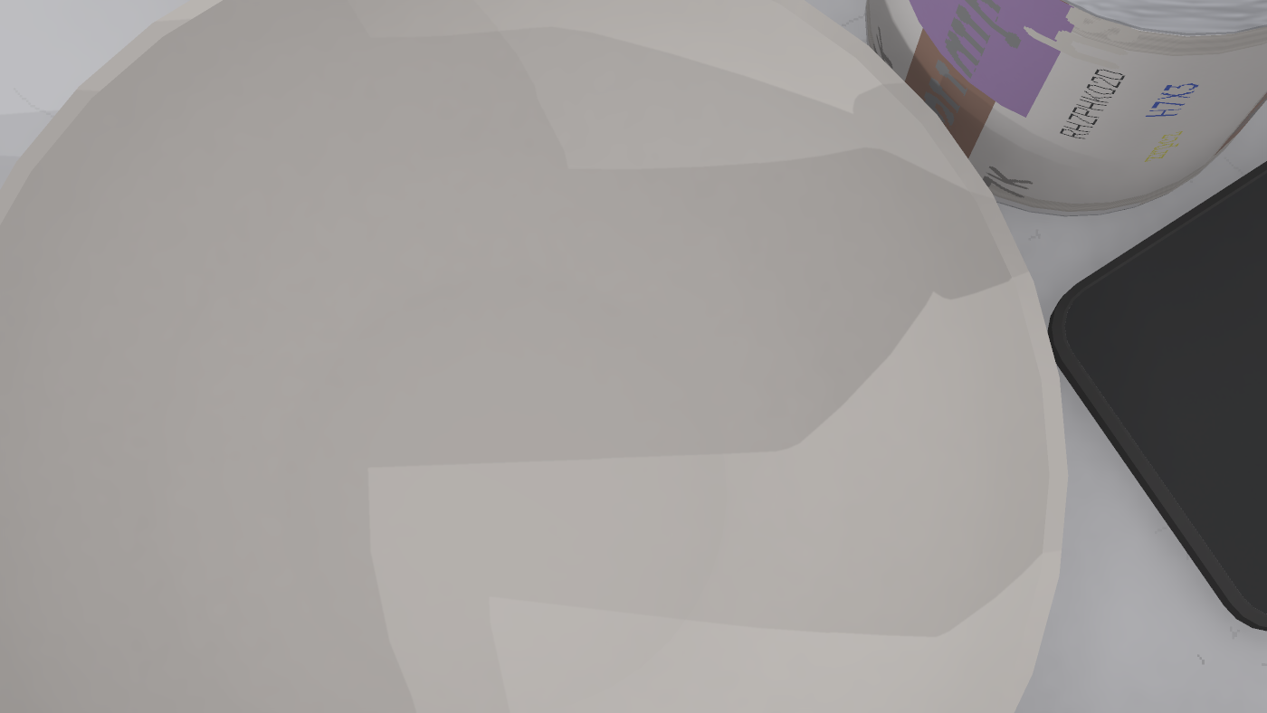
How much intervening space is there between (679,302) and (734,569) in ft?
0.160

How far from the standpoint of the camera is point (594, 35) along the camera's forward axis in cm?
42.3

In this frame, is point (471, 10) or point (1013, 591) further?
point (471, 10)

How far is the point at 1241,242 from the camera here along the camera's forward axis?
17.06 inches

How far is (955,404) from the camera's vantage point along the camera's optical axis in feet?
1.346

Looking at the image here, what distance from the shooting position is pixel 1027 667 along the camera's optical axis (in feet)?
1.259

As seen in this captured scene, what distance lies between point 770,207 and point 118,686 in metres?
0.139

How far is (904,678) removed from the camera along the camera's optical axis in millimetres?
403

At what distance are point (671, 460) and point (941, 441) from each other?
49mm

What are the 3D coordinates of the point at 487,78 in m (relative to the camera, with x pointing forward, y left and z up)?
(0.429, 0.026, 0.049)

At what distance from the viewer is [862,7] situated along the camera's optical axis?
0.451 meters

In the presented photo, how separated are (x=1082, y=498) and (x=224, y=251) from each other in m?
0.158

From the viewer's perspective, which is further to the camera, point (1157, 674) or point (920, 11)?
point (1157, 674)

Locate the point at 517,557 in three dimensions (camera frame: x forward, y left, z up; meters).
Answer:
(0.427, 0.020, -0.035)

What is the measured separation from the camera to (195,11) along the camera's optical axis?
405 mm

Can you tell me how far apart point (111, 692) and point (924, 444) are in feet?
0.469

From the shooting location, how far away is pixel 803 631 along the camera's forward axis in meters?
0.419

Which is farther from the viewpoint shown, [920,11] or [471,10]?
[471,10]

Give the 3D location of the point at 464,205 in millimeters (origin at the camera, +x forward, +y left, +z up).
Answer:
(438, 30, 27)

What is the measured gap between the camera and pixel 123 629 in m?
0.413

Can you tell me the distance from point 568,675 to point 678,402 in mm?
52
